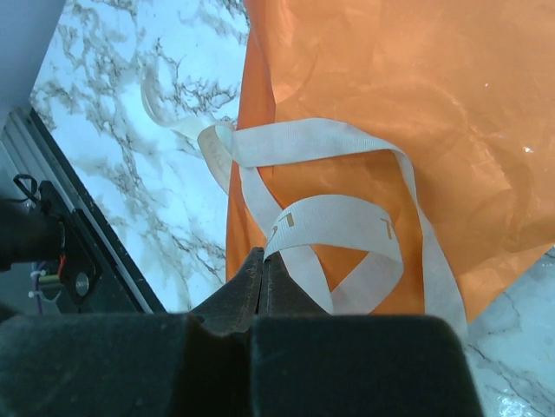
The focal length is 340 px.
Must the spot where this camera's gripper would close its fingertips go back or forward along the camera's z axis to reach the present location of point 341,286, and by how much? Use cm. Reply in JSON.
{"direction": "forward", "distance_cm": 7.0}

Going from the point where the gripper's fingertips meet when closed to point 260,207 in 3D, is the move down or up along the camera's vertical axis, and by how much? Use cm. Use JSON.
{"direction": "up", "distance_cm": 2.2}

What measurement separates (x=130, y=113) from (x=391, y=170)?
337 millimetres

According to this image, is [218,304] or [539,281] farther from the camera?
[539,281]

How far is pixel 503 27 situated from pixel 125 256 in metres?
0.414

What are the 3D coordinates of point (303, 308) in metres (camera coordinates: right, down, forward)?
(0.006, 0.023, 0.081)

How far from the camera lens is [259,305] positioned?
8.5 centimetres

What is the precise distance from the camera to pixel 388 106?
21.5cm

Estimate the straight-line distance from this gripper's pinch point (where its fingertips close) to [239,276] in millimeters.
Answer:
43

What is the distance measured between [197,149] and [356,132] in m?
0.197

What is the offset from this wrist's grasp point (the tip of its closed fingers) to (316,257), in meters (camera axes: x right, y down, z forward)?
(0.030, 0.011, 0.074)

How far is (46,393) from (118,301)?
17.03 inches

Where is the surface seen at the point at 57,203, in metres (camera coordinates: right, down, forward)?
(-0.323, -0.010, 0.489)

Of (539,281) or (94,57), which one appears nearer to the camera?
(539,281)

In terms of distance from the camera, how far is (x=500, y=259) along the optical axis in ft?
0.669

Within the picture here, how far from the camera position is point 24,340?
3.2cm

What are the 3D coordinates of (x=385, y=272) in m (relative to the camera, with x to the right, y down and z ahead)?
(0.065, 0.038, 0.211)

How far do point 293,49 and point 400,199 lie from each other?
0.130 m

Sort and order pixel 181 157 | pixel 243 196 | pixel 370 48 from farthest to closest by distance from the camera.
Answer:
pixel 181 157 → pixel 243 196 → pixel 370 48

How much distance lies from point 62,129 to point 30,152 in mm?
105

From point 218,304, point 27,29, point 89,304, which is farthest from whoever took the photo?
point 27,29

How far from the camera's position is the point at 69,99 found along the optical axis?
0.495 m

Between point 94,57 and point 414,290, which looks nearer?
point 414,290

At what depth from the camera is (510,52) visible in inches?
7.24

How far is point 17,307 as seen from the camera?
0.541 meters

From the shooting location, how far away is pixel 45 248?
44.5cm

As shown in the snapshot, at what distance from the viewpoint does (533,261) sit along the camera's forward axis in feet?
0.641
